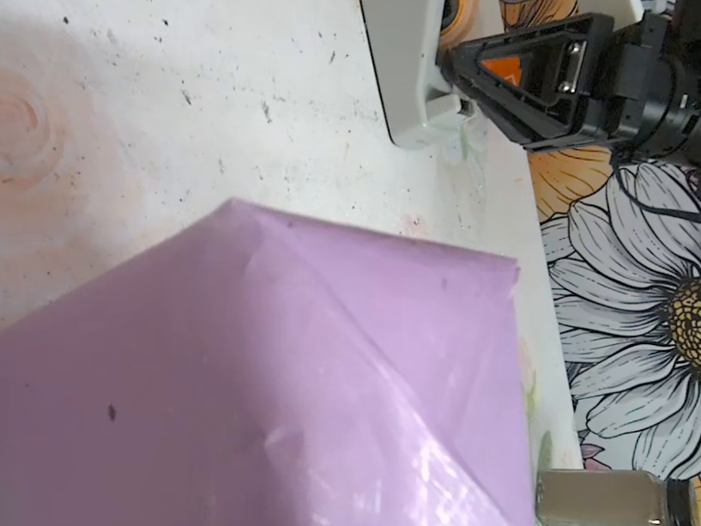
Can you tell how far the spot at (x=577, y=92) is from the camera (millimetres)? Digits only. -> 388
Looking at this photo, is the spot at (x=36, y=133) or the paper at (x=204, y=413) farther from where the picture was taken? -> spot at (x=36, y=133)
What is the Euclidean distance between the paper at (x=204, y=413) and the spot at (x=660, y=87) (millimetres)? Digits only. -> 401
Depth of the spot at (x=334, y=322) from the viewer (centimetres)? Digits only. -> 8.7
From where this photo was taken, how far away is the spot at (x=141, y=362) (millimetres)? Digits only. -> 91
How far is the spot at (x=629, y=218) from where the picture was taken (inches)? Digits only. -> 27.2
